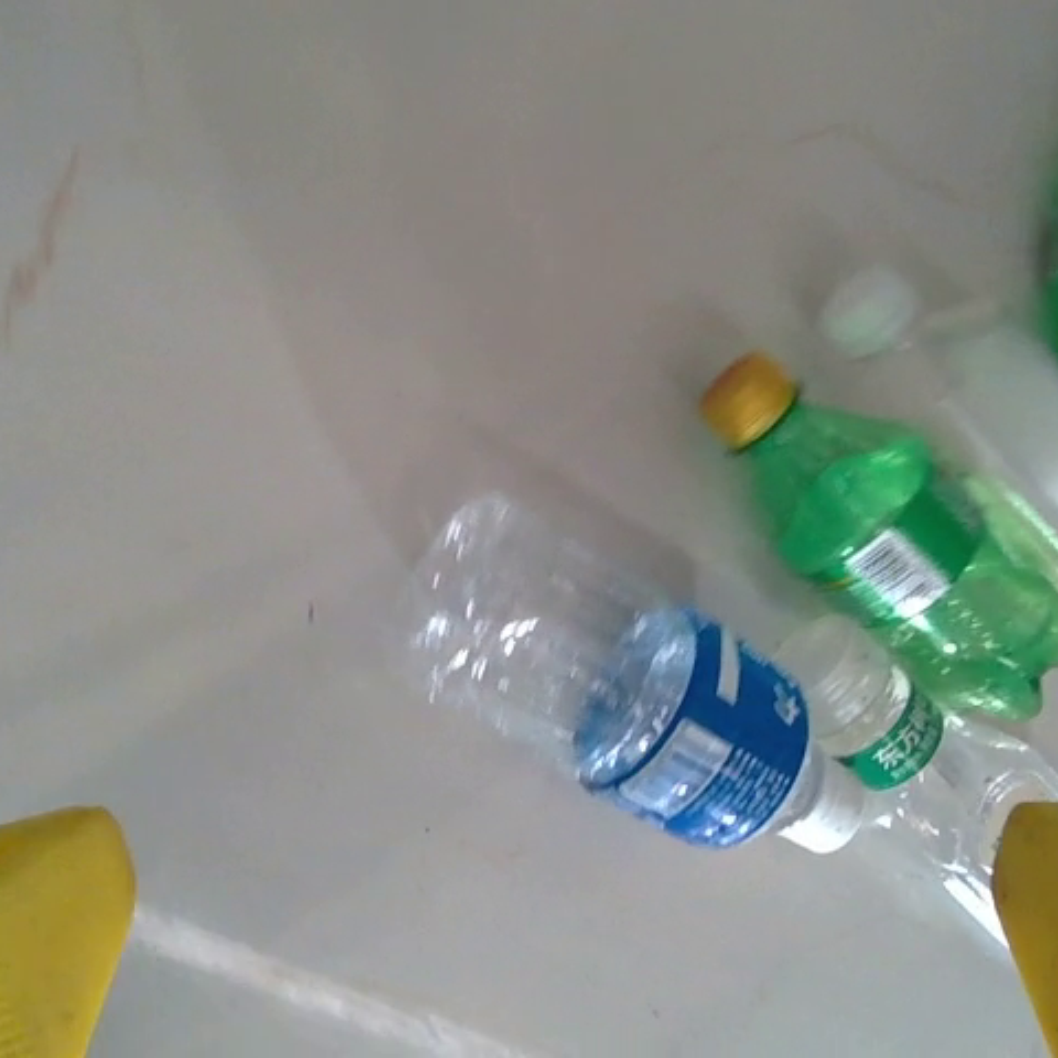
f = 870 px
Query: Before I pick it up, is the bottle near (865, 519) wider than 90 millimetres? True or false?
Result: false
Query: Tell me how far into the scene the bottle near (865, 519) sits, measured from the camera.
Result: 10.6 inches
